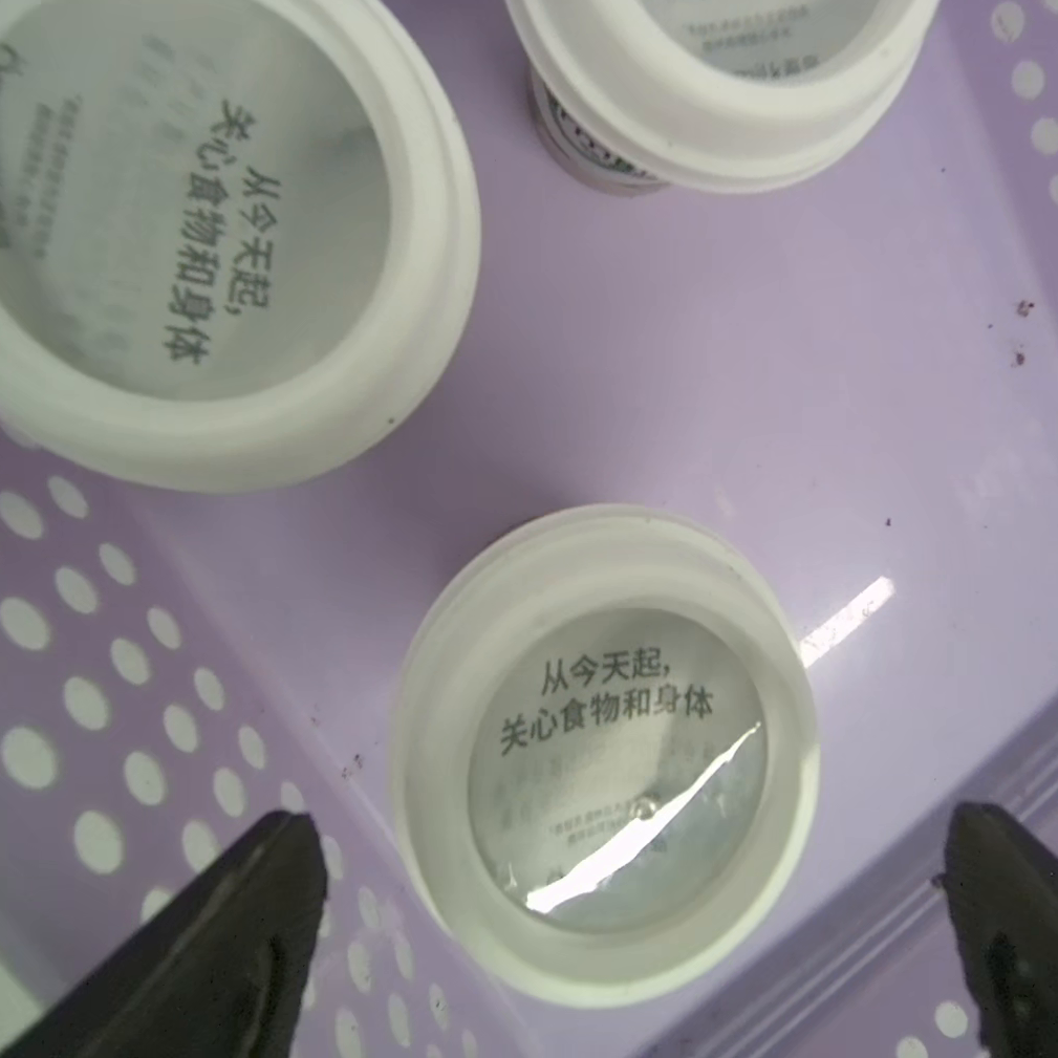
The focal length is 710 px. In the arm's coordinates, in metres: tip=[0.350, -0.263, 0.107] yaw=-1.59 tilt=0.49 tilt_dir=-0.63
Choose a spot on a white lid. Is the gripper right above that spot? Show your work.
White lid: pixel (604, 752)
Going straight down, the gripper lands at: (586, 785)
Error right in the image ~ 0.003 m
Error up in the image ~ 0.005 m
Image right, in the arm's axes = (cos(yaw), sin(yaw)) = (cos(-1.59), sin(-1.59)) = (-0.019, -1.000)
Image up, in the arm's axes = (-sin(yaw), cos(yaw)) = (1.000, -0.019)
Move = error right * image right + error up * image up = 0.003 * (-0.019, -1.000) + 0.005 * (1.000, -0.019) = (0.005, -0.003) m
Target = tip + move = (0.350, -0.263) + (0.005, -0.003) = (0.355, -0.266) m
Length of the move = sqrt(0.005**2 + (-0.003)**2) = 0.006 m
Lined up (within 0.02 m)? 0.006 < 0.02, so yes
